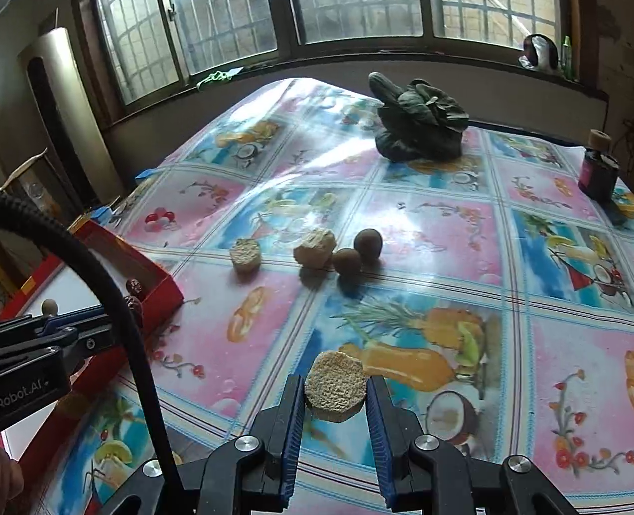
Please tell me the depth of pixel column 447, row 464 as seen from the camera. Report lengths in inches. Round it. 2 in.
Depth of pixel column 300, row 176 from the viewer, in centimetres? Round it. I'd estimate 39 cm.
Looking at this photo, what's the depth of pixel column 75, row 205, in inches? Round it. About 56 in.
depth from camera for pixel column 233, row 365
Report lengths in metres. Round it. Around 0.19 m.
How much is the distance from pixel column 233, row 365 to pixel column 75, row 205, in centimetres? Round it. 193 cm
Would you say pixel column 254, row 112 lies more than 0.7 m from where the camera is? No.
